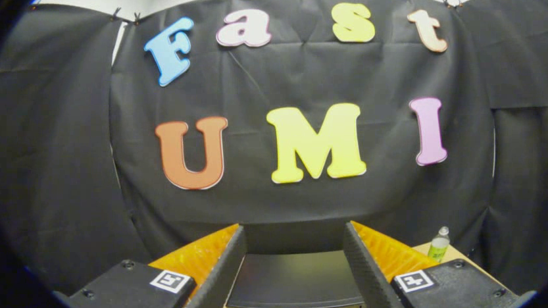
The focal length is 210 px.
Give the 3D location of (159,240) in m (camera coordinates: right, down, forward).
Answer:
(-0.516, 0.442, 0.756)

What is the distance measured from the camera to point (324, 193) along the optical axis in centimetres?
71.4

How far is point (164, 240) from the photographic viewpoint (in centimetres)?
75.3

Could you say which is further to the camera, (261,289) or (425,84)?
(425,84)

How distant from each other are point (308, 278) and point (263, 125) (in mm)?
569

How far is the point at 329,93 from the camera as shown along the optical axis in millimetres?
719

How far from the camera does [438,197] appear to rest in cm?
66.4

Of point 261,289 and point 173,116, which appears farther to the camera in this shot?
point 173,116

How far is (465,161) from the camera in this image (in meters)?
0.642

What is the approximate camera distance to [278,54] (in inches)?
28.27

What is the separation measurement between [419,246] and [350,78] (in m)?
0.863

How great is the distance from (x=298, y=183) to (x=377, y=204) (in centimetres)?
30.4

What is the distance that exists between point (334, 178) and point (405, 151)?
0.969ft

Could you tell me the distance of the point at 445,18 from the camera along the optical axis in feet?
1.937

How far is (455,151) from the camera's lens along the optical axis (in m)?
0.655

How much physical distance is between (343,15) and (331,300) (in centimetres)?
109.6

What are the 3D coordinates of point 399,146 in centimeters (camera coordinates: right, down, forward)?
(46.0, -2.8, 68.2)

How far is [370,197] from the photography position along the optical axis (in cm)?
69.3

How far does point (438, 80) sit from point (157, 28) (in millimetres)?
1339

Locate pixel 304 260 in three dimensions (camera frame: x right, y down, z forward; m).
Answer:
(0.069, 0.308, 0.462)

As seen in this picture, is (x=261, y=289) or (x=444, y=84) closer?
(x=261, y=289)
